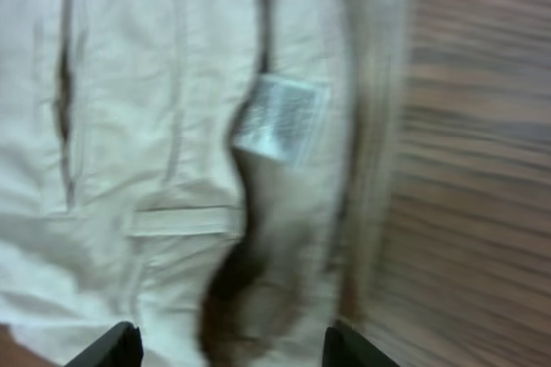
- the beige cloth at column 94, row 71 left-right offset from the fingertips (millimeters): left: 70
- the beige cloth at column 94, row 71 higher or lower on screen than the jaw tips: higher
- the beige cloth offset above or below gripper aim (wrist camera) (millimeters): up: 47
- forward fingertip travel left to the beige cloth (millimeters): 137
